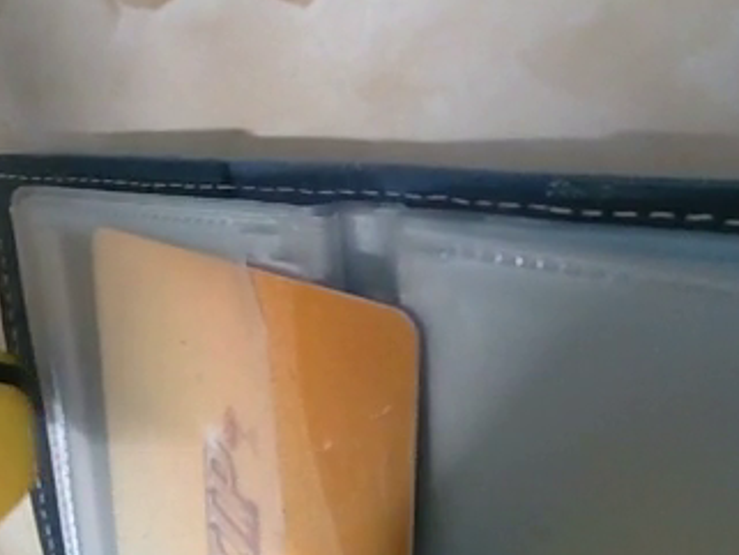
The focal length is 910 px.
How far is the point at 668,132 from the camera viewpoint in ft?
0.255

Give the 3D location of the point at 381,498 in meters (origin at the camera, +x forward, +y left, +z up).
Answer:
(0.097, -0.001, -0.024)

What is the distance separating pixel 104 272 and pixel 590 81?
7.3 cm

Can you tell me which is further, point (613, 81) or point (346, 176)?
point (346, 176)

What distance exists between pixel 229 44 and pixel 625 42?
5.0 centimetres

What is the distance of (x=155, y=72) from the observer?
11.9cm

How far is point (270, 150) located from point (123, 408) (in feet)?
0.146

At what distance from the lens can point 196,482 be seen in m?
0.118

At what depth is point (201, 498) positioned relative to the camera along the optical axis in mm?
118

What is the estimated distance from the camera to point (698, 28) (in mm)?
74

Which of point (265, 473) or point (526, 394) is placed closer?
point (526, 394)

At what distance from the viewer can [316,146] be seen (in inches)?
4.09

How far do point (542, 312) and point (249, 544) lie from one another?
0.177 feet

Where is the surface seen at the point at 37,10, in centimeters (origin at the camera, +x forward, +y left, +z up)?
(13.3, 4.8, 3.9)

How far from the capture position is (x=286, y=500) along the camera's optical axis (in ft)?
0.352

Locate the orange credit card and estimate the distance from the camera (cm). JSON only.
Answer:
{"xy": [252, 424], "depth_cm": 10.9}

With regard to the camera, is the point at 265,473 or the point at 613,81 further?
the point at 265,473

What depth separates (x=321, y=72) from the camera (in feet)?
0.332
